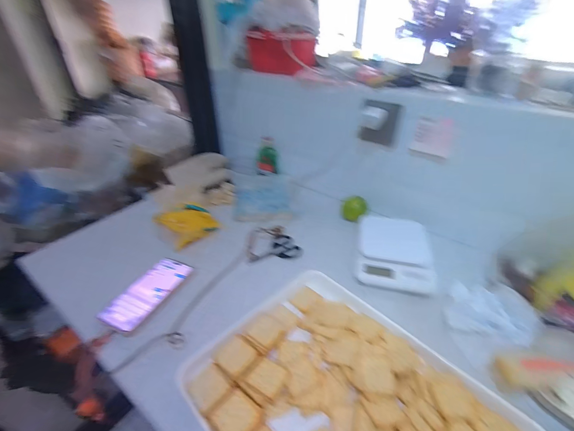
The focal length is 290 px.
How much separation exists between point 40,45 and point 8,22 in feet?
0.52

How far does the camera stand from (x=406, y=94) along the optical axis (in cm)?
59.0

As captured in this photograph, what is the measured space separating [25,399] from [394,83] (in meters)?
1.73

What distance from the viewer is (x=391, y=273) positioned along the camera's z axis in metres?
0.55

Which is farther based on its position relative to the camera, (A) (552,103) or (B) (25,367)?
(B) (25,367)

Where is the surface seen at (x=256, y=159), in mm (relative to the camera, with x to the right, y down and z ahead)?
(-95, -175, 892)

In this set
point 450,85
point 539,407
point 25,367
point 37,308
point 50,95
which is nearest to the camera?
point 539,407

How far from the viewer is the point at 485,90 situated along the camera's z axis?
571mm

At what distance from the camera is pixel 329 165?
31.02 inches

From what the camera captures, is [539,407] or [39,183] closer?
[539,407]

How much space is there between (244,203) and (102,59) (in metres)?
1.77

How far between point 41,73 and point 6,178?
50.89 inches

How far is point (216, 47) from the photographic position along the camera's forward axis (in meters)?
0.79

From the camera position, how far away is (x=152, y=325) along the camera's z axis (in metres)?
0.47

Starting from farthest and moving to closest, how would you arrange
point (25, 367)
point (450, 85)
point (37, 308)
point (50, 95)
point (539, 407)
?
1. point (50, 95)
2. point (25, 367)
3. point (37, 308)
4. point (450, 85)
5. point (539, 407)

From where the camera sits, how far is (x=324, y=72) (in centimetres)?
68.6

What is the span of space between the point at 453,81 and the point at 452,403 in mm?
580

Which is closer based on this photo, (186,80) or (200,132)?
(186,80)

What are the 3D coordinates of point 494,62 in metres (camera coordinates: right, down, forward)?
(0.387, -0.286, 0.538)

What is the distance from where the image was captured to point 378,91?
60.8cm

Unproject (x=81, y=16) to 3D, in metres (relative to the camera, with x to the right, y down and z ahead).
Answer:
(-1.158, -1.121, 1.625)

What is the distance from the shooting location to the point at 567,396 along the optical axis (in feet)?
1.26

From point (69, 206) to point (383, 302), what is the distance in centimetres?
88.5
